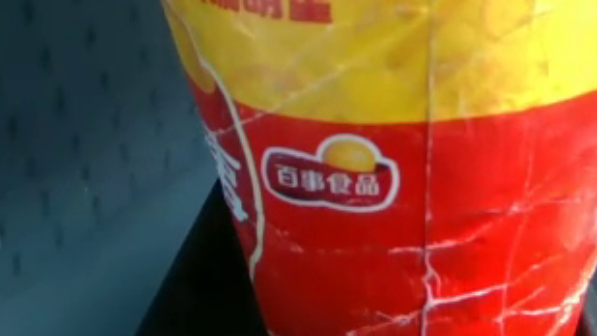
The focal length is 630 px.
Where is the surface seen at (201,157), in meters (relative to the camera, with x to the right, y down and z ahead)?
(-0.060, -0.007, 0.409)

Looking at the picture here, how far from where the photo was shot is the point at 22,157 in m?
0.312

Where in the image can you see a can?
[427, 76]

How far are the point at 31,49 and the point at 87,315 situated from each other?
13.4cm

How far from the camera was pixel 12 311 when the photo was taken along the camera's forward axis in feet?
1.090

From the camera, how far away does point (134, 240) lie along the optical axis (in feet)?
1.198

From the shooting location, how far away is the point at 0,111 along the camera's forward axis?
11.56 inches

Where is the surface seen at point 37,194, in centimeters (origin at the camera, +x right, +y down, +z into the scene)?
(-13.0, 1.3, 32.8)

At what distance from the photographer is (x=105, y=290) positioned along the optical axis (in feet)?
1.119

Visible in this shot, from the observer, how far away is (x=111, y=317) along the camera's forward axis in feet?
1.074

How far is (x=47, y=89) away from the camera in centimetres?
30.7

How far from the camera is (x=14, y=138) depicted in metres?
0.305
